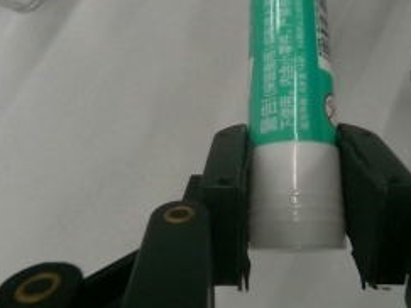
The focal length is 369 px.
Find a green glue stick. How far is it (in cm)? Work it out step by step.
Position in the image: (289, 75)
Opposite edges: (250, 91), (333, 90)
Size in pixels = sqrt((333 - 250)^2 + (91 - 90)^2) = 83 px
Physical size ≈ 2.0 cm
Distance = focal length * physical size / size in pixels = 369 * 2.0 / 83 = 8.9 cm
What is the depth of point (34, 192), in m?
0.160
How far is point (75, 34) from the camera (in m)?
0.178
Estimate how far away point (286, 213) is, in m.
0.078
